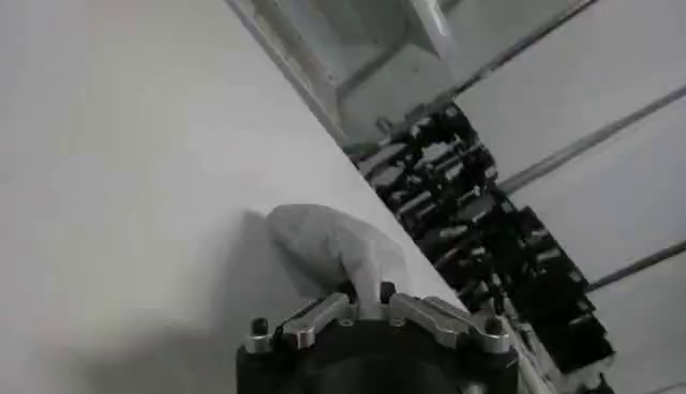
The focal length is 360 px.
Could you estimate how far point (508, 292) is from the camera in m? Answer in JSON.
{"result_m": 1.83}
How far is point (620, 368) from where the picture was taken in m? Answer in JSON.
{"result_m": 3.19}
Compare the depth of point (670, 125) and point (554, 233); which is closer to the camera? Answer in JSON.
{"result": "point (670, 125)"}
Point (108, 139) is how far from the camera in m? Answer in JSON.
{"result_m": 0.18}
